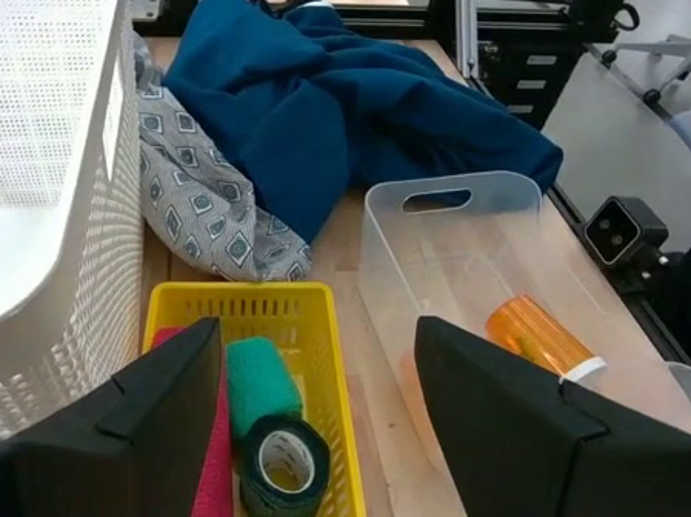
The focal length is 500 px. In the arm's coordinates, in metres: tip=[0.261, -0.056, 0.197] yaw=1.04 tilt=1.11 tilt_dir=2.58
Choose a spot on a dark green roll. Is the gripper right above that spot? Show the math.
Dark green roll: at (276, 430)
Going straight down, the gripper lands: below the image
Offset right in the image ≈ -0.001 m
Offset up in the image ≈ 0.046 m
Image right, in the arm's axes = (cos(yaw), sin(yaw)) = (cos(1.04), sin(1.04)) = (0.506, 0.862)
Image up, in the arm's axes = (-sin(yaw), cos(yaw)) = (-0.862, 0.506)
Move = offset right × image right + offset up × image up = -0.001 × (0.506, 0.862) + 0.046 × (-0.862, 0.506) = (-0.040, 0.022) m
Goal = tip + move = (0.261, -0.056) + (-0.040, 0.022) = (0.221, -0.034) m
Distance to move = √((-0.040)² + 0.022²) = 0.046 m
Lined up (within 0.02 m)? 0.046 ≥ 0.02, so no
